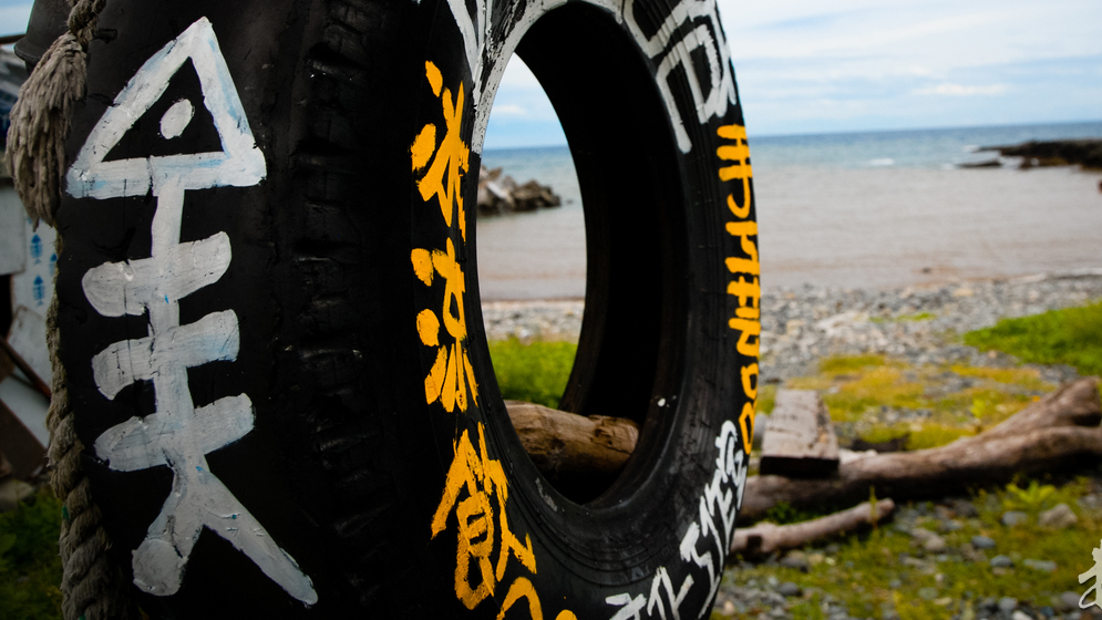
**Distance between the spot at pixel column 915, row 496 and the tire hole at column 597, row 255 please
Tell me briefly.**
0.590 metres or so.

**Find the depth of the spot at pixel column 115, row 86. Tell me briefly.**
Somewhere near 0.475 metres.

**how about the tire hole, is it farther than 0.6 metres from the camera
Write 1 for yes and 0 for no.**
1

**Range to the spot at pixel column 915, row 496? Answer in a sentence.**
It's about 1.200 metres away.

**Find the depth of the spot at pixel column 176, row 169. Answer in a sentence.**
It's about 0.462 metres away.

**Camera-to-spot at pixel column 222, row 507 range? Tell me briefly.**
Around 0.455 metres.

